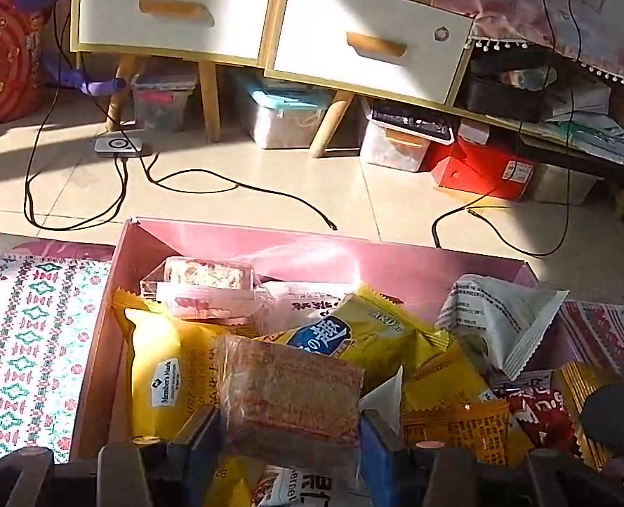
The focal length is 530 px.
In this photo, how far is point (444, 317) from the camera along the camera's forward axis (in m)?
0.28

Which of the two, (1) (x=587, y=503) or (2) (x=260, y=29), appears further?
(2) (x=260, y=29)

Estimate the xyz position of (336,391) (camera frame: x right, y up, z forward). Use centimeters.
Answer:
(0.7, -4.0, 14.9)

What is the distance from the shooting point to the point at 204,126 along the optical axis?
1125 millimetres

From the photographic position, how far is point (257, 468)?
18.1 cm

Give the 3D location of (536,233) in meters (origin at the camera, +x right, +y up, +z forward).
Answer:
(0.513, 0.053, 1.123)

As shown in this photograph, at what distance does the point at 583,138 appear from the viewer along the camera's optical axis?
1.06 m

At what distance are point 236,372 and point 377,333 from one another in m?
0.09

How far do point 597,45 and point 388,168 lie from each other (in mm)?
579

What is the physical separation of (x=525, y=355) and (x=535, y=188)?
3.504ft

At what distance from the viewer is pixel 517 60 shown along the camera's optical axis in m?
0.97

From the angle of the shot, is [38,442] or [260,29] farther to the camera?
[260,29]

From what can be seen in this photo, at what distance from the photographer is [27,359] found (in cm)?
23.7

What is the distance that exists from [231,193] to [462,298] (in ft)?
2.43

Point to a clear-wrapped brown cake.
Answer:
(293,398)

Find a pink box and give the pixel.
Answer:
[107, 338]

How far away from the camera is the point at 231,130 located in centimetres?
113.8

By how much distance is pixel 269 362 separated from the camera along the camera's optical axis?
149 mm

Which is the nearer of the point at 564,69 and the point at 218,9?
the point at 218,9
